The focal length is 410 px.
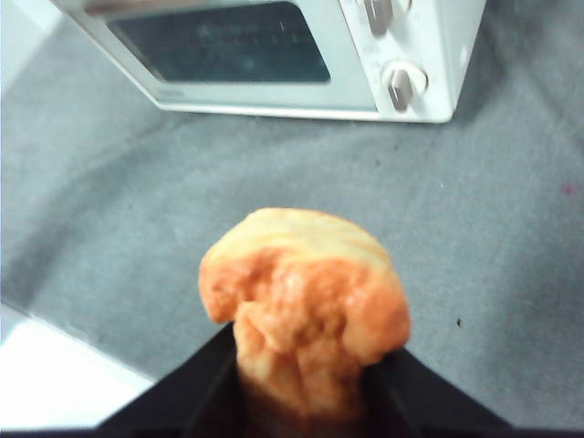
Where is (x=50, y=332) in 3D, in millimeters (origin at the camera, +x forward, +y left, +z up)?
(459, 276, -128)

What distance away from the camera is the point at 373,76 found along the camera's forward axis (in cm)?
33.3

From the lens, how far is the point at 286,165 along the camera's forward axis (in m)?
0.437

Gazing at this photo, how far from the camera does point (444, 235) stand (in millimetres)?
337

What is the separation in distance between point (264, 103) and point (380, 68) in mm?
158

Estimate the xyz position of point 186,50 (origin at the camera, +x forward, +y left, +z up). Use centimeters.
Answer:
(41.2, 11.2, 16.7)

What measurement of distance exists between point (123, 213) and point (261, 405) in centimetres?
46.7

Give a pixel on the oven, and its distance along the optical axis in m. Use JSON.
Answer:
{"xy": [275, 91], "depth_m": 0.415}

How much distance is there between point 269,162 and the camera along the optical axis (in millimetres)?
448

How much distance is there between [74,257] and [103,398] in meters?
0.183

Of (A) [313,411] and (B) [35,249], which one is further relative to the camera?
(B) [35,249]

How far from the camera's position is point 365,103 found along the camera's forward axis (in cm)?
37.3

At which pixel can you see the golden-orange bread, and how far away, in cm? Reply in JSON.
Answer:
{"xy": [301, 302], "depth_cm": 8.0}

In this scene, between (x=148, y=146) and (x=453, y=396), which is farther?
(x=148, y=146)

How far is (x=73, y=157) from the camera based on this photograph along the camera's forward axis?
23.58 inches

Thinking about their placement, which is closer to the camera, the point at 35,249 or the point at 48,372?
the point at 48,372

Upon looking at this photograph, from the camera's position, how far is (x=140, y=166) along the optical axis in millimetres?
529

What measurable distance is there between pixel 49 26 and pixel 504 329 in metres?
0.991

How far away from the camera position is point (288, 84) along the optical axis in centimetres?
39.5
